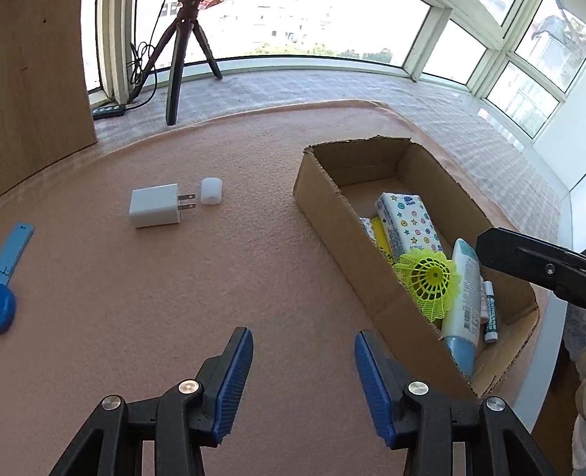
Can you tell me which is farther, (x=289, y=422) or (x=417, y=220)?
(x=417, y=220)

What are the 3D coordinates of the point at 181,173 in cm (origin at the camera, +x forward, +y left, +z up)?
(28.3, 12.4, 7.3)

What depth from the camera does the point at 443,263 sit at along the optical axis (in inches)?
8.37

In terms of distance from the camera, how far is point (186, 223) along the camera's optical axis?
0.806 ft

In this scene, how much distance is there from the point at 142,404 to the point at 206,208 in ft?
0.704

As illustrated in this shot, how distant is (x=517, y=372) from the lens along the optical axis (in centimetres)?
21.4

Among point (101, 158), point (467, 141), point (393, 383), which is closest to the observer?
point (393, 383)

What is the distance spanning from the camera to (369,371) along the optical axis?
8.6cm

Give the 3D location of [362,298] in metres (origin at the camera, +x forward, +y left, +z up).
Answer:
(0.228, -0.060, -0.052)

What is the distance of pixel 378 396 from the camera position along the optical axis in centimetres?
7.3

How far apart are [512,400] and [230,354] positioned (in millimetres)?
321

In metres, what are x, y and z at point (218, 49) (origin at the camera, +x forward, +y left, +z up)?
(0.459, 0.158, 0.398)

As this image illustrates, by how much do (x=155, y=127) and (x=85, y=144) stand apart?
10.9 centimetres

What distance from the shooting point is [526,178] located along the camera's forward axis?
0.593 m

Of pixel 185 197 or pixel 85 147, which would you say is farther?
pixel 85 147

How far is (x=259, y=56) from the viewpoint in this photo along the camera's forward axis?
52.6 centimetres

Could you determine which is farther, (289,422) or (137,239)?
(137,239)

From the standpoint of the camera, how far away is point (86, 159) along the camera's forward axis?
0.907 feet

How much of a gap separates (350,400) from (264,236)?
161 mm

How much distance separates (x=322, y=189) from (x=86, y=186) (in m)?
0.267

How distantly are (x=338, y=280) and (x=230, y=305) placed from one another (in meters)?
0.098

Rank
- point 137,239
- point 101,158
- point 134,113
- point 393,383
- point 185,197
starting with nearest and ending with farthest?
1. point 393,383
2. point 137,239
3. point 185,197
4. point 101,158
5. point 134,113

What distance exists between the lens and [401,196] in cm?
26.8
